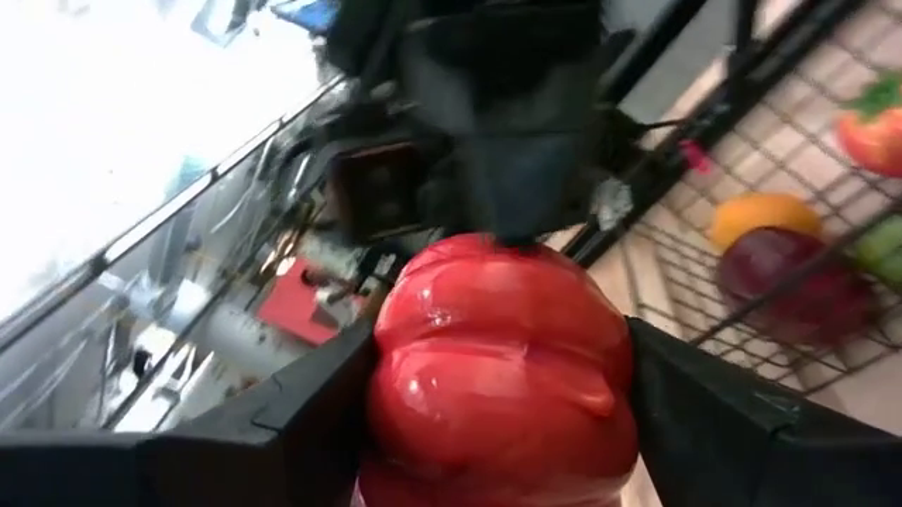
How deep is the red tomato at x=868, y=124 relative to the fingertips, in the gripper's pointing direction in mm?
216 millimetres

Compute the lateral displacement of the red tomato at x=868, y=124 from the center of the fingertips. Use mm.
Right: 264 millimetres

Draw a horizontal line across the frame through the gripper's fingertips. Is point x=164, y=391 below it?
Yes

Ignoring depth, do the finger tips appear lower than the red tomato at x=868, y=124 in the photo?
Yes

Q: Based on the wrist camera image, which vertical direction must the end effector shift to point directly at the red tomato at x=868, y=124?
Up

